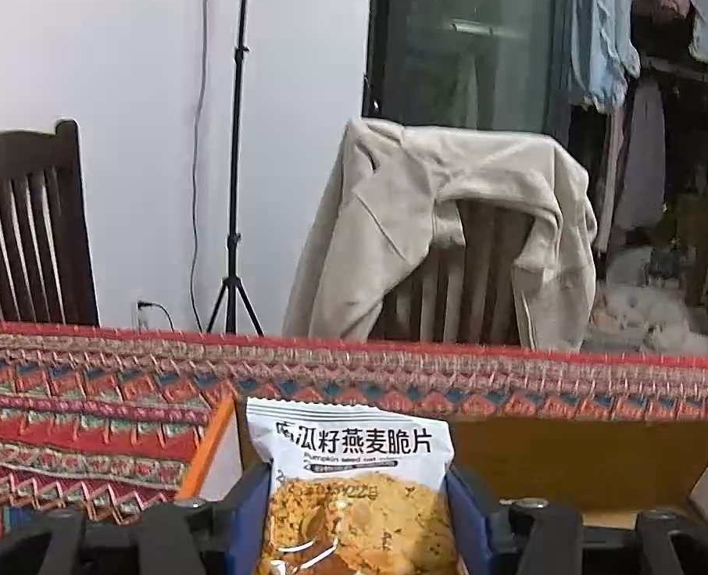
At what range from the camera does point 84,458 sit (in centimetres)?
35.8

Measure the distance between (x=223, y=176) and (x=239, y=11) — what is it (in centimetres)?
50.4

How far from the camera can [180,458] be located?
1.225 feet

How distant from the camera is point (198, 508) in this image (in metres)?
0.101

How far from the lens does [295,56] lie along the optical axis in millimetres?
1674

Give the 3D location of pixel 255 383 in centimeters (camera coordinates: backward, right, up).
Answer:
(-49.4, -8.5, -8.2)

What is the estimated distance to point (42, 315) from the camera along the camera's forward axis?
0.893 meters

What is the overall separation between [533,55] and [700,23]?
130.4 centimetres

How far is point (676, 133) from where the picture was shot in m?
3.207

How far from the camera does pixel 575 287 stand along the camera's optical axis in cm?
111.7

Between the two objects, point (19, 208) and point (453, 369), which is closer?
point (453, 369)

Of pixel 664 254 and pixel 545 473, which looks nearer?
pixel 545 473

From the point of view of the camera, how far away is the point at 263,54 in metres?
1.640

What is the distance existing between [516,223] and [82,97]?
0.901 metres

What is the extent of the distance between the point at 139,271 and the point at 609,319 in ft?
8.022

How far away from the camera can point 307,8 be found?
5.393 feet

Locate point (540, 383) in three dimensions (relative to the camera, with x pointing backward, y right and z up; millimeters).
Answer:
(-522, 174, -88)

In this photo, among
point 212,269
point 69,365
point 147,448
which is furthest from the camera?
point 212,269

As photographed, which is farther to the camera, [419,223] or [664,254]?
[664,254]

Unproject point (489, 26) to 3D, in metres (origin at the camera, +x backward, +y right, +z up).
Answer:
(-1.859, 0.464, 0.917)

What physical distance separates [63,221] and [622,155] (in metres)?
2.882

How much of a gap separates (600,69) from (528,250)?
1.625 metres

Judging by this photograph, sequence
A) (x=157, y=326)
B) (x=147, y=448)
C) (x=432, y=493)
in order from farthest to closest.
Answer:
(x=157, y=326) > (x=147, y=448) > (x=432, y=493)
